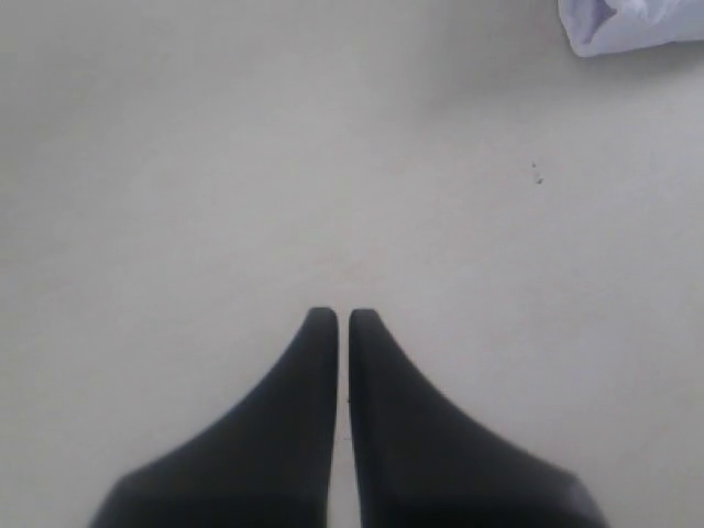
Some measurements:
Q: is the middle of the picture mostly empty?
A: yes, mostly empty
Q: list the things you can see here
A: two dark gripper fingers, a pale surface, something whitish and crumpled, a few dark specks
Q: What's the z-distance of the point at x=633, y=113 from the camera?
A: approx. 0.302 m
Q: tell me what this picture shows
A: a dark two-fingered gripper points over a pale, mostly bare surface, with part of something whitish and crumpled in the top right corner.
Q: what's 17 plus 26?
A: 43
